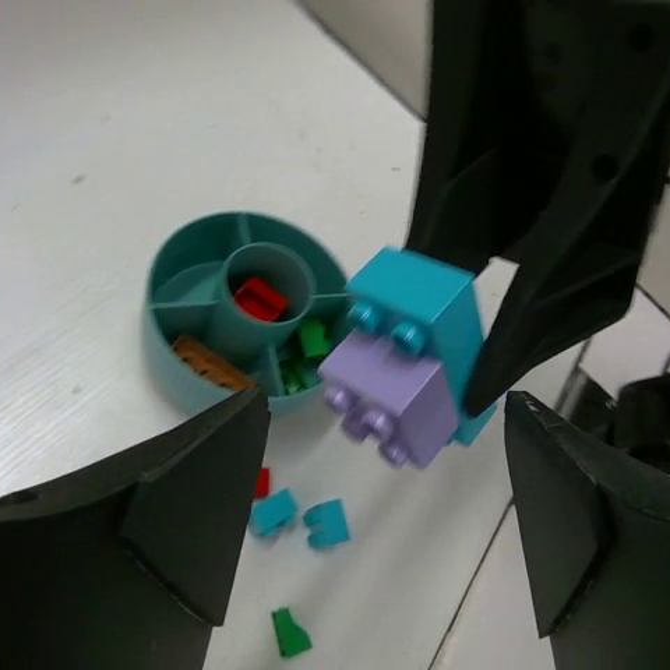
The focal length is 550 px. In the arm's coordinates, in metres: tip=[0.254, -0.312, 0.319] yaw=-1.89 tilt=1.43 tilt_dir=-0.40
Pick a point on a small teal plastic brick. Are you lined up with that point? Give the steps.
Small teal plastic brick: at (275, 512)
Spot straight below the gripper: (383, 401)
Offset right in the image ≈ 0.048 m (measured parallel to the ground, though from here the point appears left of the landing spot)
Offset up in the image ≈ 0.030 m (measured parallel to the ground, though from here the point appears below the landing spot)
Image right, in the arm's axes = (cos(yaw), sin(yaw)) = (cos(-1.89), sin(-1.89)) = (-0.314, -0.949)
Image up, in the arm's axes = (-sin(yaw), cos(yaw)) = (0.949, -0.314)
Move = offset right × image right + offset up × image up = 0.048 × (-0.314, -0.949) + 0.030 × (0.949, -0.314) = (0.013, -0.055) m
Target = tip + move = (0.254, -0.312) + (0.013, -0.055) = (0.267, -0.367) m
Length of the move = √(0.013² + (-0.055)²) = 0.057 m
Lined up (within 0.02 m)? 0.057 ≥ 0.02, so no
